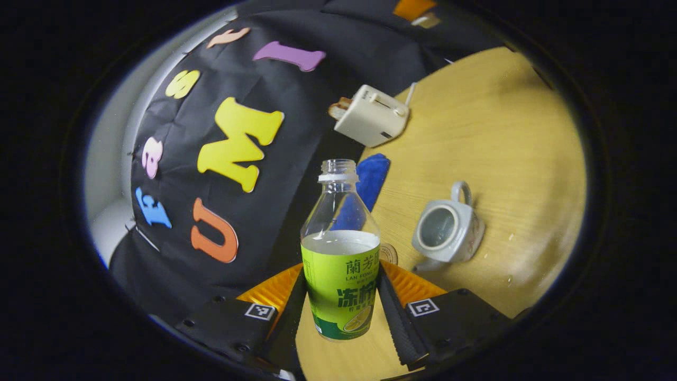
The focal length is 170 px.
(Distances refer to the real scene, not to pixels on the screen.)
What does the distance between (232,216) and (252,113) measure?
442 mm

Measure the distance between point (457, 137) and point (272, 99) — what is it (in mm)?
583

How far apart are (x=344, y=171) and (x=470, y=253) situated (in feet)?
0.448

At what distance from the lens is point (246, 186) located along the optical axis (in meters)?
0.534

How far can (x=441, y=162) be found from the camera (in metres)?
0.221

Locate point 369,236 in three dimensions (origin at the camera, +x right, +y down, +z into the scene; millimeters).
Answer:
(20, 31, 105)

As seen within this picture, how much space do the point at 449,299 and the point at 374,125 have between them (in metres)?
0.412

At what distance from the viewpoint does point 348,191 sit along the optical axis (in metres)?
0.114

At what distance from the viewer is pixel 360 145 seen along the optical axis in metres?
0.591

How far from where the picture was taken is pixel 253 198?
1.798 feet

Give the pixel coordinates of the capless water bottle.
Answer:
(341, 265)

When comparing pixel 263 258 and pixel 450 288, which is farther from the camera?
pixel 263 258

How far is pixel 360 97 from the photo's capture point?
343mm

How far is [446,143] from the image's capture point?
0.739 ft

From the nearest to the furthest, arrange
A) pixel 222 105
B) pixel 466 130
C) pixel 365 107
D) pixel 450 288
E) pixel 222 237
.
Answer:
1. pixel 450 288
2. pixel 466 130
3. pixel 365 107
4. pixel 222 105
5. pixel 222 237

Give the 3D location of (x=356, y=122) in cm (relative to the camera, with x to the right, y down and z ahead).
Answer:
(4.4, -20.8, 39.5)

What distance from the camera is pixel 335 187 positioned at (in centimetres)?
11.3

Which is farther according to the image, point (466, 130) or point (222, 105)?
point (222, 105)
